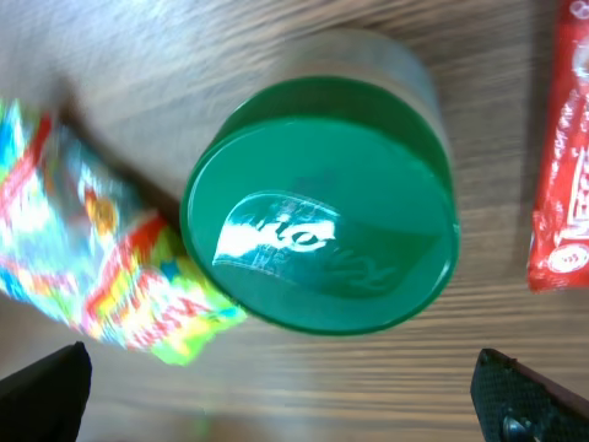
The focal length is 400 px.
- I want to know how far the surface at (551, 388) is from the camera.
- I'd say 7.2 cm.
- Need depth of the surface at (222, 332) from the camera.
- Maybe 26.8 cm.
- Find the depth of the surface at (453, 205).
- 8.5 cm, roughly.
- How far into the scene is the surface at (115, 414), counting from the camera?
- I'd say 38.7 cm.
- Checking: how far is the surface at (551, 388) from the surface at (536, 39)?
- Straight line: 11.5 cm.
